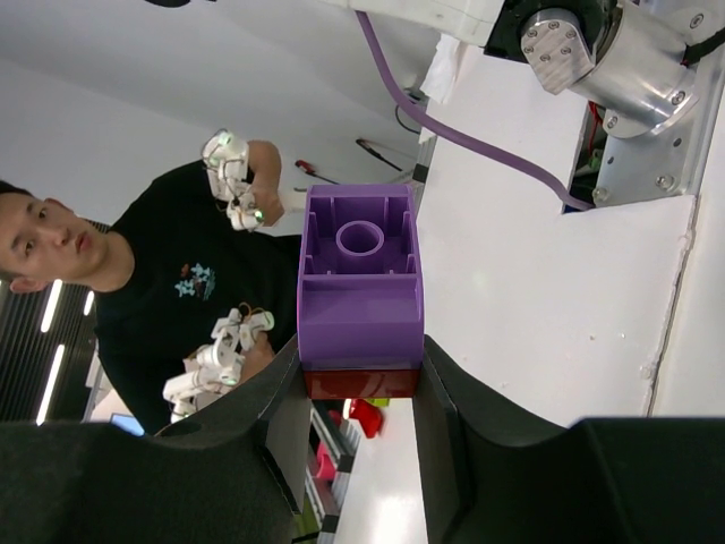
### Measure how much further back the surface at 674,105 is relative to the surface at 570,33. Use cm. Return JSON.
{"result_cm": 4}

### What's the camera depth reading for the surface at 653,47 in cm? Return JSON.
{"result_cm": 31}

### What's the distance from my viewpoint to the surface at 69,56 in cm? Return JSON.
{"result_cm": 168}

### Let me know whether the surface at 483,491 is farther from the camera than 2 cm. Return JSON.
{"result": true}

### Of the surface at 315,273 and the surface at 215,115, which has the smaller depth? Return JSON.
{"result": "surface at 315,273"}

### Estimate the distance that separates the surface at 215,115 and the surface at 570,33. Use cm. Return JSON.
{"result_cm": 192}

